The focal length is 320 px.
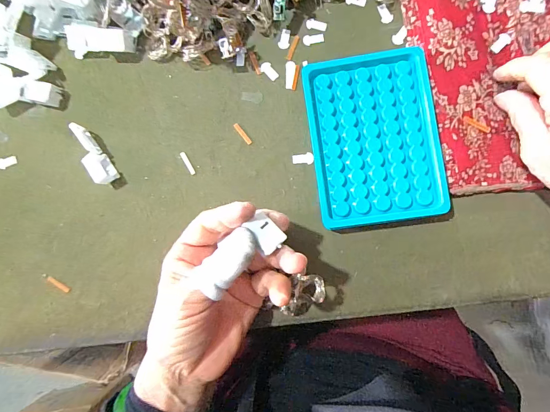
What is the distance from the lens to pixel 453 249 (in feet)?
0.823

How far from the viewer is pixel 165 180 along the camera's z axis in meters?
0.277

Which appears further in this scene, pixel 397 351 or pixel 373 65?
pixel 397 351

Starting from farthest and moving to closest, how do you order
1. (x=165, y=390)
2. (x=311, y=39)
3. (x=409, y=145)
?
(x=311, y=39)
(x=409, y=145)
(x=165, y=390)

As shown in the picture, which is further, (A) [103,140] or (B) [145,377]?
(A) [103,140]

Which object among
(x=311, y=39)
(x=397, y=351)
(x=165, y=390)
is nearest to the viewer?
(x=165, y=390)

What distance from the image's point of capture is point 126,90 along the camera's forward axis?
0.284m

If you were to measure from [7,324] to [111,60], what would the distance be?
0.256 metres

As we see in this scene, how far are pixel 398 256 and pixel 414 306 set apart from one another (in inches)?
1.60

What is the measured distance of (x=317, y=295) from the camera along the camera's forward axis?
229mm

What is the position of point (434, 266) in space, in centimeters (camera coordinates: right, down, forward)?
(12.7, 4.8, 25.2)

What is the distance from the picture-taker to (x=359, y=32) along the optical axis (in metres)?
0.272

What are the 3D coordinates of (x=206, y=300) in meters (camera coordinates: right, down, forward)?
(-0.044, 0.060, 0.201)

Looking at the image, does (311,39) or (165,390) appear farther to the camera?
(311,39)

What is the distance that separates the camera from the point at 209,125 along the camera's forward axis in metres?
0.274

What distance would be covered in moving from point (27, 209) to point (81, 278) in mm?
80

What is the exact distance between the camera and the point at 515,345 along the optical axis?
0.895 metres

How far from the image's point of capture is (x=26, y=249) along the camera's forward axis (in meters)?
0.283

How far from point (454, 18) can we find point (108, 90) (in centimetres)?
30.0

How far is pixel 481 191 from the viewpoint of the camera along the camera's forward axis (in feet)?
0.806

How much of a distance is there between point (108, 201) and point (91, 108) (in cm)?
8.7

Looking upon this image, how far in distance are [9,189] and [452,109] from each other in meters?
0.389

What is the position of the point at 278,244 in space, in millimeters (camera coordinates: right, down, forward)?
(2, 26, 212)
